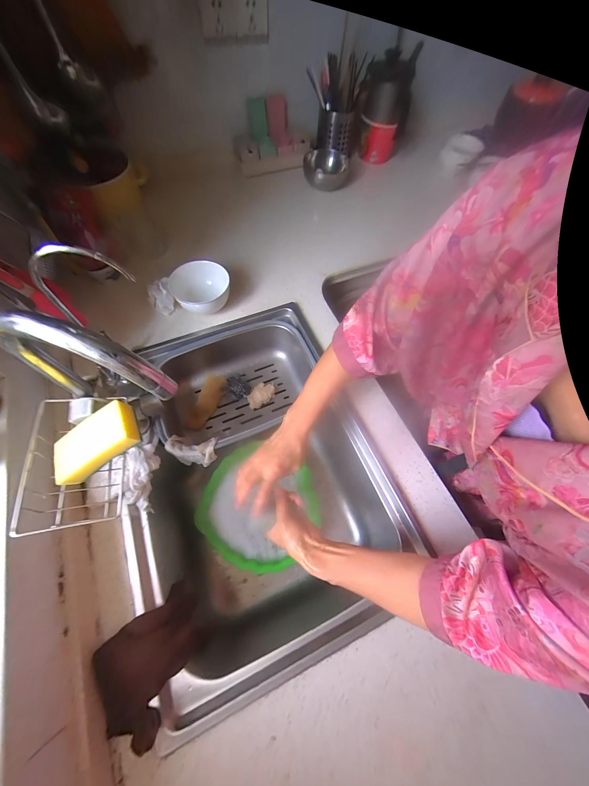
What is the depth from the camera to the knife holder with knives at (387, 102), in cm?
89.4
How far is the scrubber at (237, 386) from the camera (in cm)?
65.1
